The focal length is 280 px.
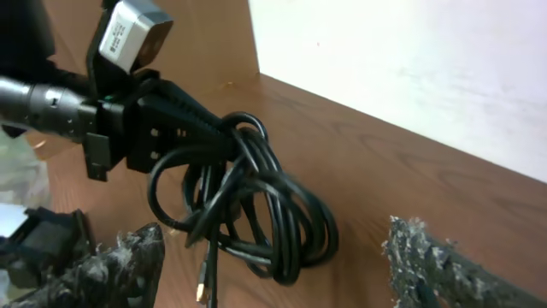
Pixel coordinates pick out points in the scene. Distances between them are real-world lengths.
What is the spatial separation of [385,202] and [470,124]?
25.9cm

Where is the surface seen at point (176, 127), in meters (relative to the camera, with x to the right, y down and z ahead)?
(-0.075, -0.020, 0.219)

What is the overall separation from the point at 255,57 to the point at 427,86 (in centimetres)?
68.7

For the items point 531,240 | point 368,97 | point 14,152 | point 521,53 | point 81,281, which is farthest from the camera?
point 14,152

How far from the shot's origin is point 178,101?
231mm

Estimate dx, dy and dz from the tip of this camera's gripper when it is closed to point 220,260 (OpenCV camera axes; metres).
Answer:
(-0.088, 0.155, 0.392)

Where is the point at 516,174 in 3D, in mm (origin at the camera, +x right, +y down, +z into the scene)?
(485, 42, 542)

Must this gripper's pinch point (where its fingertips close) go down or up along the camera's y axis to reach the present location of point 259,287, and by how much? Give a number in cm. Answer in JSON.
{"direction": "down", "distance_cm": 17.8}

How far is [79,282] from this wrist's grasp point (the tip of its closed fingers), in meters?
0.055

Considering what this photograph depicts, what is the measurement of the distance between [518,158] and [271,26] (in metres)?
0.801

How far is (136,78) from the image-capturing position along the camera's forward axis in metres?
0.230

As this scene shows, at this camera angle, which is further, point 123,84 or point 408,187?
point 408,187

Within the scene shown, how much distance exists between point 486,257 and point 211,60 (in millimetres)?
956

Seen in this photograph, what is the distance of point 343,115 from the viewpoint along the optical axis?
2.652 ft

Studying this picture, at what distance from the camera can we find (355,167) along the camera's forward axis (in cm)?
62.7

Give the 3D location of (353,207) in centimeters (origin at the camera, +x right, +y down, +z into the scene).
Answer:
(15.9, 10.6, 53.6)

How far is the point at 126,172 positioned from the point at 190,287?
41.8 centimetres

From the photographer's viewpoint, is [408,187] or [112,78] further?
[408,187]

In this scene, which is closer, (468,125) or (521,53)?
(521,53)

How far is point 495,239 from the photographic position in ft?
1.449

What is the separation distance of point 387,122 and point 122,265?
2.534ft

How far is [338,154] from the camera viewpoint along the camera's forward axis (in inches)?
26.44

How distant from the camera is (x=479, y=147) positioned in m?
0.587

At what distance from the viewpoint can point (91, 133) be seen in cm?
19.1

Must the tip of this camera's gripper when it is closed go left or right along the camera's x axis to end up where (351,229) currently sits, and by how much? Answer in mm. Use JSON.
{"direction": "right", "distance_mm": 145}

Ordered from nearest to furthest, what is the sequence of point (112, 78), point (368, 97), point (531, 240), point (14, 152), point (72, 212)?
point (112, 78), point (531, 240), point (72, 212), point (368, 97), point (14, 152)

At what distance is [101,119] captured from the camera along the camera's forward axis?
0.193 m
